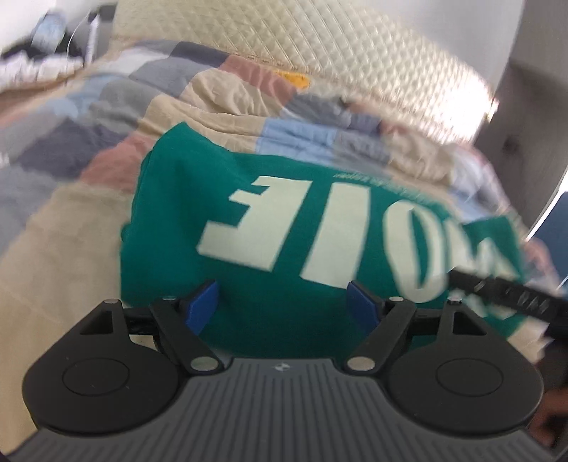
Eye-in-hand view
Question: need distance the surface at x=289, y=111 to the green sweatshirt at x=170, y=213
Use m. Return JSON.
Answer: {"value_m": 0.520}

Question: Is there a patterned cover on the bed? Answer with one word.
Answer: Yes

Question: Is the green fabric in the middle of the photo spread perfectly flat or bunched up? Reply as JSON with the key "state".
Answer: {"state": "bunched up"}

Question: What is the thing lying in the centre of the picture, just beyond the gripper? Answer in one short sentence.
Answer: It is a green piece of clothing with large white lettering.

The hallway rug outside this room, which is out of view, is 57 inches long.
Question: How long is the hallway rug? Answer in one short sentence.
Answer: The hallway rug is 57 inches long.

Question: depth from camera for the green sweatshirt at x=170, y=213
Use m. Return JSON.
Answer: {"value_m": 0.184}

